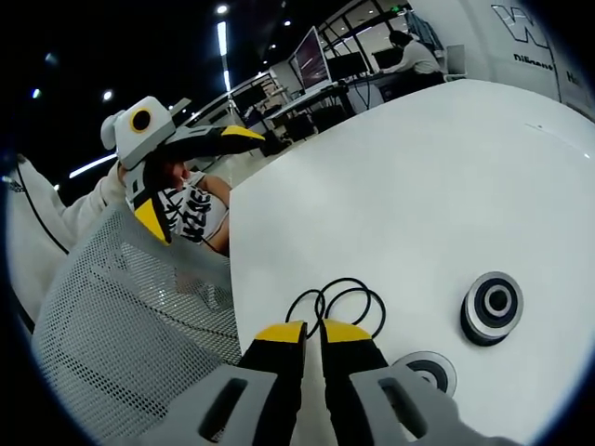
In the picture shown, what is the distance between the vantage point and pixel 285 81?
167.95 inches

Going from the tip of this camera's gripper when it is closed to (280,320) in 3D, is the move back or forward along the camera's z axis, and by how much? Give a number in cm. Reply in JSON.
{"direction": "forward", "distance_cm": 2.6}

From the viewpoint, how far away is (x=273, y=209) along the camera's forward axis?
297 millimetres

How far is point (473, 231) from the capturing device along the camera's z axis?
0.118 metres

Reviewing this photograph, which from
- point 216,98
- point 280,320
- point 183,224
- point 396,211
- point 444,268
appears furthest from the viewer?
point 216,98

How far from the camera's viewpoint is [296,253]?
203mm

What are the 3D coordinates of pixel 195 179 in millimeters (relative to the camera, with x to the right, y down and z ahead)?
(-436, -194, 676)

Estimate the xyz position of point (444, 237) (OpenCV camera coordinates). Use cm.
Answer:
(11.2, 0.7, 13.1)

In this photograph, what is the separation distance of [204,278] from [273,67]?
5.872m

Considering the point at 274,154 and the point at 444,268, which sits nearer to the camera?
the point at 444,268

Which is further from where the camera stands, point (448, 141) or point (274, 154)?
point (274, 154)

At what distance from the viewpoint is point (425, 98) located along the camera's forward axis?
423 millimetres

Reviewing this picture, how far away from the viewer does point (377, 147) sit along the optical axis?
29.5 centimetres

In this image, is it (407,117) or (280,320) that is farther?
(407,117)

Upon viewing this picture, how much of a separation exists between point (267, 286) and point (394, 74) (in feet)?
7.049

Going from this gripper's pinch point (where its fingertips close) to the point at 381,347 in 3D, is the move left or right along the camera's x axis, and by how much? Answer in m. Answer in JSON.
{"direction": "right", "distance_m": 0.043}

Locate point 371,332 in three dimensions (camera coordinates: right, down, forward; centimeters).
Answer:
(4.3, 6.8, 11.2)

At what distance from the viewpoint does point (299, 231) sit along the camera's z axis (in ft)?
0.743

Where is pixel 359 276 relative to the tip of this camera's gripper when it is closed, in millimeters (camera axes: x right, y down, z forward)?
(38, -24, 23)

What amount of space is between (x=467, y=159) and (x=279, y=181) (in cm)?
32.1

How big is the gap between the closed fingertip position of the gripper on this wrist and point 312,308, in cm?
2.1

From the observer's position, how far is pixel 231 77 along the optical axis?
3.730 metres

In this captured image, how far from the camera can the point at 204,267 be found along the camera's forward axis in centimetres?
22.2

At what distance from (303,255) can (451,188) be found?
0.171m

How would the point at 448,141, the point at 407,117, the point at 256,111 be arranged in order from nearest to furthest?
1. the point at 448,141
2. the point at 407,117
3. the point at 256,111

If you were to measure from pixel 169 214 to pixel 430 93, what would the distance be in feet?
3.171

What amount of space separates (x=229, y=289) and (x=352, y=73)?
2.850 metres
